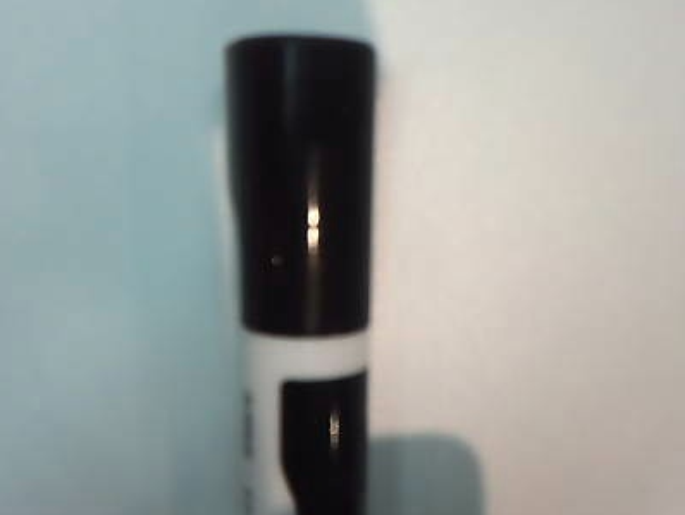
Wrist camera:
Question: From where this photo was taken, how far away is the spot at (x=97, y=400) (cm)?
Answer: 9.3

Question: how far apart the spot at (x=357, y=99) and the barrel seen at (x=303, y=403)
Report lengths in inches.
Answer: 1.3

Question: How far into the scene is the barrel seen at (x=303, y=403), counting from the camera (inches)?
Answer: 3.3

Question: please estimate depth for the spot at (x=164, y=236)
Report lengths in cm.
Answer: 9.0

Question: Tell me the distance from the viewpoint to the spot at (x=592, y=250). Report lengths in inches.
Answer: 3.7

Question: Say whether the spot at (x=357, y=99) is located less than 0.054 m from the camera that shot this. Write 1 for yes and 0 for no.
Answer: 0

